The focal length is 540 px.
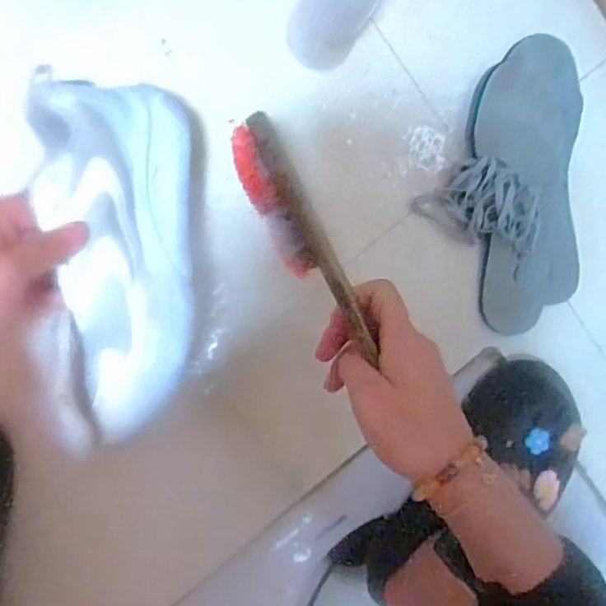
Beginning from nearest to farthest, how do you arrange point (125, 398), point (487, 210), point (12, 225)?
point (12, 225), point (125, 398), point (487, 210)

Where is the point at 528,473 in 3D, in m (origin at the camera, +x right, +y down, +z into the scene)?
(0.179, 0.135, 0.432)

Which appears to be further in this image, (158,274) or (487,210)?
(487,210)

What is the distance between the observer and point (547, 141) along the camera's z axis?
0.467m

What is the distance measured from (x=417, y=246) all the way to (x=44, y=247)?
301 mm

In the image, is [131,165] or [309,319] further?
[309,319]

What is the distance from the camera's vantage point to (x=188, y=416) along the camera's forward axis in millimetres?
467

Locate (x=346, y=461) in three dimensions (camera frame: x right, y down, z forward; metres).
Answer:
(0.036, 0.133, 0.459)

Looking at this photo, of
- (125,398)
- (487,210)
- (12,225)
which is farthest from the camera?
(487,210)

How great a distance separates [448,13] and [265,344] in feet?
1.064

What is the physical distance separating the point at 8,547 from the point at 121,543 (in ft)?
0.280

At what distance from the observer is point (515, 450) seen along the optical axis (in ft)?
1.446

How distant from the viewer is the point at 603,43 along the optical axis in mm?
482

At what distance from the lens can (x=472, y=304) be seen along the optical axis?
46.9 cm

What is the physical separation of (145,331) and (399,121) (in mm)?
280

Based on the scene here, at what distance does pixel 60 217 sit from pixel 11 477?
0.240 metres

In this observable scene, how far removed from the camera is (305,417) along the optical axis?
460 millimetres

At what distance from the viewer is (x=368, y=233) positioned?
0.480 metres

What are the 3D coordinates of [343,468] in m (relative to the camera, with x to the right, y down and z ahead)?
(0.035, 0.140, 0.462)

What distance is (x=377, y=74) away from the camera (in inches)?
18.25

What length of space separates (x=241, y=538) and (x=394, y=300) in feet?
0.887

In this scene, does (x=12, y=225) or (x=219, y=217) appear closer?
(x=12, y=225)

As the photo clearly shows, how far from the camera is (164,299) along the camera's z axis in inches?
13.91
